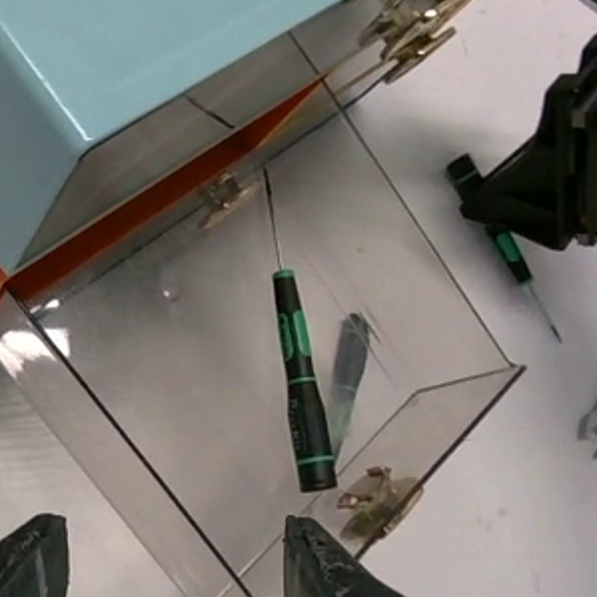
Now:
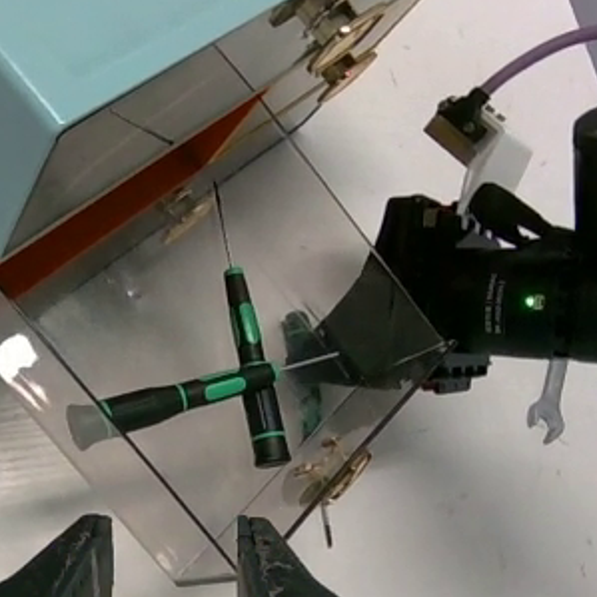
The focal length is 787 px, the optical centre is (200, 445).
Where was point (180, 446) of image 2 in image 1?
[206, 449]
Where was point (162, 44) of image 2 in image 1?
[216, 38]
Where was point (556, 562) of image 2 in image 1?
[594, 586]
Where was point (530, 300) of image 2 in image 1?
moved
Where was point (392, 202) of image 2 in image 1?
moved
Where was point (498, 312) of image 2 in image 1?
moved
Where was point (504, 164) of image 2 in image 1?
moved
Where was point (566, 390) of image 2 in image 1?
out of view
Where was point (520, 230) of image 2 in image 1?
moved
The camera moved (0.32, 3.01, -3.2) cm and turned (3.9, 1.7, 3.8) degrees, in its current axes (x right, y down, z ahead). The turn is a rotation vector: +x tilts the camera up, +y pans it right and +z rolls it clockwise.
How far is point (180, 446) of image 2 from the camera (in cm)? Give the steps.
Same point in image 1: (206, 449)
Lens distortion: small
With the camera's turn undone = (206, 449) rotated by (-3.9, -1.7, -3.8) degrees = (185, 503)
Shift in y = 503 - 446 = 57 px
Pixels from centre = 503 - 445 = 58 px
Depth = (focal length * move down - pixels from centre * move ahead) / shift = (787 * 3.01 - 58 * (-3.2)) / 57 = (2368.87 - (-185.6)) / 57 = 2554.47 / 57 = 44.8 cm
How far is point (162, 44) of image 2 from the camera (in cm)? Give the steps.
Same point in image 1: (216, 38)
Lens distortion: small
With the camera's turn undone = (216, 38) rotated by (-3.9, -1.7, -3.8) degrees = (168, 104)
Shift in y = 104 - 44 = 60 px
Pixels from centre = 104 - 445 = -341 px
Depth = (focal length * move down - pixels from centre * move ahead) / shift = (787 * 3.01 - (-341) * (-3.2)) / 60 = (2368.87 - 1091.2) / 60 = 1277.67 / 60 = 21.3 cm
